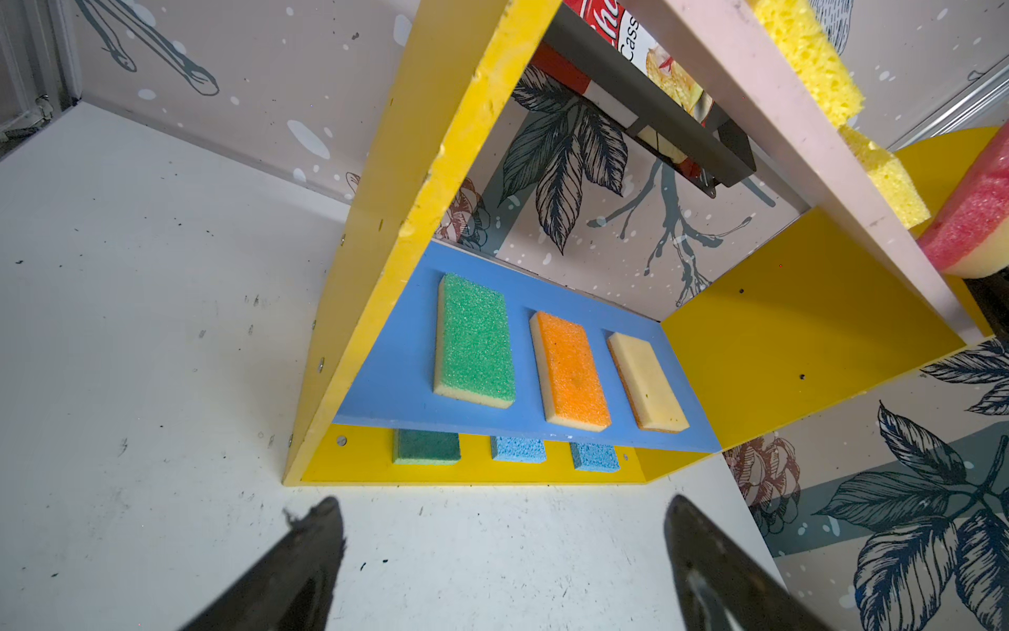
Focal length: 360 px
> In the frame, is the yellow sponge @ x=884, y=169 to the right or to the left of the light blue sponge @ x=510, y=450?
right
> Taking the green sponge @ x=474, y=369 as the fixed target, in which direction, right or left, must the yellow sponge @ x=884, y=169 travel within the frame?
left
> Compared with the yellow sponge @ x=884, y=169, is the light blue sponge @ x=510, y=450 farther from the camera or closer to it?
farther
